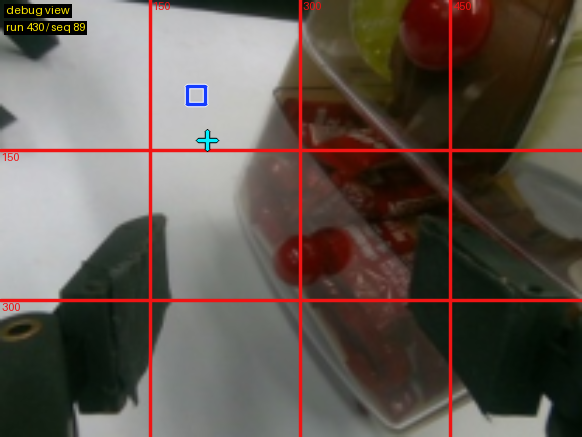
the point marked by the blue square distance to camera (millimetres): 291
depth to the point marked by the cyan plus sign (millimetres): 262
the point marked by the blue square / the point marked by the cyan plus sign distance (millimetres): 49
